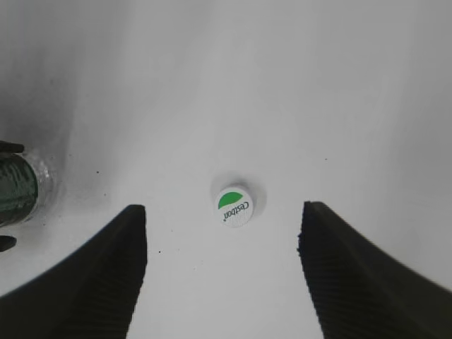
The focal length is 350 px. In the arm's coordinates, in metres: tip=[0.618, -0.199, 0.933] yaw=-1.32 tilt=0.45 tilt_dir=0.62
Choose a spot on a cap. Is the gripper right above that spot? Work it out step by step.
Cap: pixel (233, 205)
Where the gripper would land: (254, 185)
Gap right in the image ~ -0.016 m
Gap up in the image ~ -0.015 m
Image right, in the arm's axes = (cos(yaw), sin(yaw)) = (cos(-1.32), sin(-1.32)) = (0.248, -0.969)
Image up, in the arm's axes = (-sin(yaw), cos(yaw)) = (0.969, 0.248)
Move = gap right * image right + gap up * image up = -0.016 * (0.248, -0.969) + (-0.015) * (0.969, 0.248) = (-0.019, 0.012) m
New position = tip + move = (0.618, -0.199) + (-0.019, 0.012) = (0.599, -0.187) m
Length of the move = sqrt((-0.019)**2 + 0.012**2) = 0.022 m
Lined up (within 0.02 m)? 0.022 >= 0.02, so no
